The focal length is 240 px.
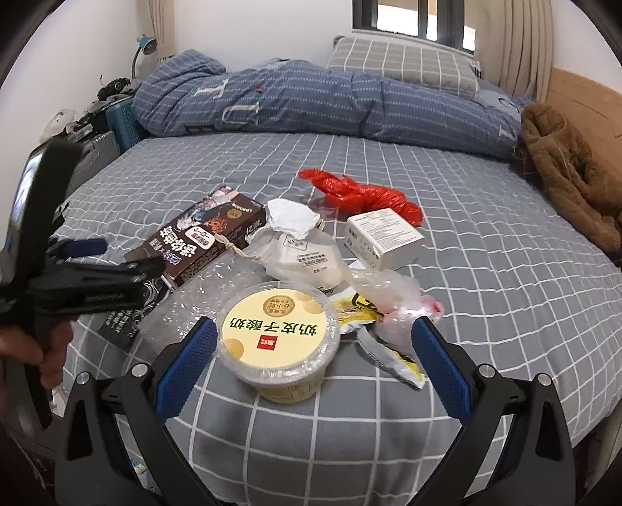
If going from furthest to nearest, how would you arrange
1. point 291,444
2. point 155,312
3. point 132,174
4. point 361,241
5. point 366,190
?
point 132,174 > point 366,190 > point 361,241 > point 155,312 > point 291,444

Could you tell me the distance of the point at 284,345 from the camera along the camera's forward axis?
0.463 ft

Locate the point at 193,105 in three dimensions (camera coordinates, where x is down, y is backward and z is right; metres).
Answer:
(-0.571, -0.706, -0.478)

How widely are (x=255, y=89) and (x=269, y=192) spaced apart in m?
0.51

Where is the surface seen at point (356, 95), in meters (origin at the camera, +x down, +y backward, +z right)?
(-0.479, -0.609, 0.120)

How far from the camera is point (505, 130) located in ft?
1.93

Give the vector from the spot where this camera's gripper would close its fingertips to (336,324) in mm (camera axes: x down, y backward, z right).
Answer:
(11, -28, 13)

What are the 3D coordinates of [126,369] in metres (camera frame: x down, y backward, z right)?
(0.120, -0.168, -0.197)

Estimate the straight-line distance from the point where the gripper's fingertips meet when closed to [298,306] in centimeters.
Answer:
4.3

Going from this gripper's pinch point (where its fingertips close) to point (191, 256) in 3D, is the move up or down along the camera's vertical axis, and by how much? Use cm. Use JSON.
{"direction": "up", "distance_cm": 3.4}

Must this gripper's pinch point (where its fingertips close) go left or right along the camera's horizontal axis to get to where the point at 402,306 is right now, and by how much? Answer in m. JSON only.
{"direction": "right", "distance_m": 0.071}

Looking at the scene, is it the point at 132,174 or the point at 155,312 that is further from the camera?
the point at 132,174

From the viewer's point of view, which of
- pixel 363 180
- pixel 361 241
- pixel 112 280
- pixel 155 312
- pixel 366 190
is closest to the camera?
pixel 112 280

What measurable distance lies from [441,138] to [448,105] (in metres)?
0.12

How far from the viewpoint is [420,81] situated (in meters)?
0.64

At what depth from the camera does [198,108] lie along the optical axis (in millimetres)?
707

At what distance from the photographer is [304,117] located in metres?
0.67

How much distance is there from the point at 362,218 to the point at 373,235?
3.4 cm

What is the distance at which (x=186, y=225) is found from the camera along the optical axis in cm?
26.8

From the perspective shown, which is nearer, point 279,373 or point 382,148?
point 279,373

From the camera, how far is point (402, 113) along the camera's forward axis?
61.9cm

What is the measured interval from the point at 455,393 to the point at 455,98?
897mm

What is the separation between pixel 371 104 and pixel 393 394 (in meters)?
0.73

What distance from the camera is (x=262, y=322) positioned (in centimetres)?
15.7

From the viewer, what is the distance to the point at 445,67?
0.61m

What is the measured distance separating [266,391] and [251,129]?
826 millimetres

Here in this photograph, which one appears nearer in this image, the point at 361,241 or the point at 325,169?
the point at 361,241
